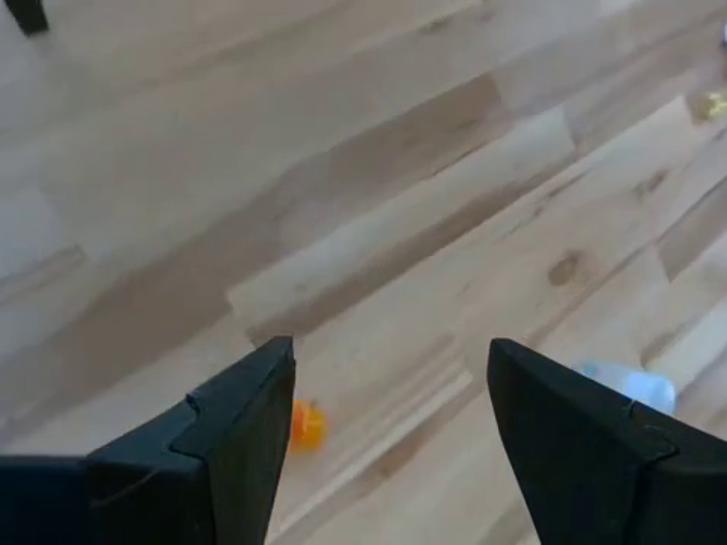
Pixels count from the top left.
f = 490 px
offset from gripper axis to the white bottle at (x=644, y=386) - Right by 18 cm, down by 12 cm.
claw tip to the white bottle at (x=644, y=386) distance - 28 cm.
